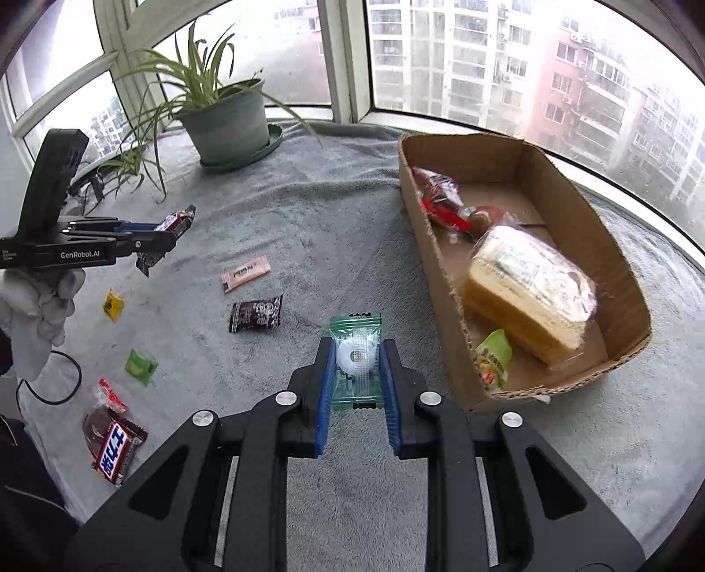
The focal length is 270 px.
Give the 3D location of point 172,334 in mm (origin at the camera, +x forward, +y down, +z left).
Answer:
(204, 51, 165)

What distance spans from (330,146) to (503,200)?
0.250 meters

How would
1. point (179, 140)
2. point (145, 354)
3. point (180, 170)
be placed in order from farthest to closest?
1. point (179, 140)
2. point (180, 170)
3. point (145, 354)

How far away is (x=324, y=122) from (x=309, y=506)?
0.481 metres

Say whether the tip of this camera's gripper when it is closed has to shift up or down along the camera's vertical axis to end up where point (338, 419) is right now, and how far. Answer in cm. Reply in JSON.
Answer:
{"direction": "down", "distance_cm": 5.5}

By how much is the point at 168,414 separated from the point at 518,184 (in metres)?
0.432

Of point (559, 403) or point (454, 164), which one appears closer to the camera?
point (559, 403)

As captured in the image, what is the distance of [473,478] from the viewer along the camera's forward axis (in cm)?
4.5

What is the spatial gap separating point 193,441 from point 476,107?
455 mm

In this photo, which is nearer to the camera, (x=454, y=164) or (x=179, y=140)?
(x=454, y=164)

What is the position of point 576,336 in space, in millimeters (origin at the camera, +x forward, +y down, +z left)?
(131, 38, -146)

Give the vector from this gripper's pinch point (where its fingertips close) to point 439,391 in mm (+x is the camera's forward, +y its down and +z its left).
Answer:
(34, 39, -55)

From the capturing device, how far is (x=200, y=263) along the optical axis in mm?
251

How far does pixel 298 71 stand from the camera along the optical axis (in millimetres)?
383

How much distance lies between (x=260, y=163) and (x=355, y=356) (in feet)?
1.127

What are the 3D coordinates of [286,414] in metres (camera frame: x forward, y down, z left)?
(0.071, 0.040, 0.020)

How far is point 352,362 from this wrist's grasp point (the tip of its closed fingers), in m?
0.011

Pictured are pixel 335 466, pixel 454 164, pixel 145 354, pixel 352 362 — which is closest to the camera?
pixel 352 362

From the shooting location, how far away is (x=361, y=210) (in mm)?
272

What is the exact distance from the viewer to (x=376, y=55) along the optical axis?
31.3 cm

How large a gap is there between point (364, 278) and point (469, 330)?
93 mm

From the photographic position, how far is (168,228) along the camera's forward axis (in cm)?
16.6

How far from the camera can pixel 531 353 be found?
0.158m

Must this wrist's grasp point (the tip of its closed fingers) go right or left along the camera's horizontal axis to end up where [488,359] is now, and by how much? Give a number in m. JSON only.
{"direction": "right", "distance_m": 0.079}

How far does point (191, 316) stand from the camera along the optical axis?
0.214 meters

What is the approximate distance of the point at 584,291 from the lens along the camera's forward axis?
5.83 inches

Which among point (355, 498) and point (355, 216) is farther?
point (355, 216)
